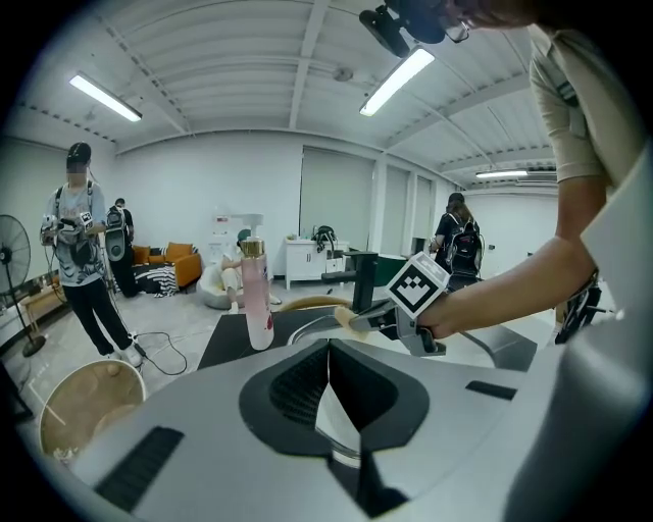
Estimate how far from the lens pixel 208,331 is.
1.27m
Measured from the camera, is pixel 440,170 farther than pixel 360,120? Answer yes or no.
yes
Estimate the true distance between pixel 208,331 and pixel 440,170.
5.31m
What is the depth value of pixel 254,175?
2.34m
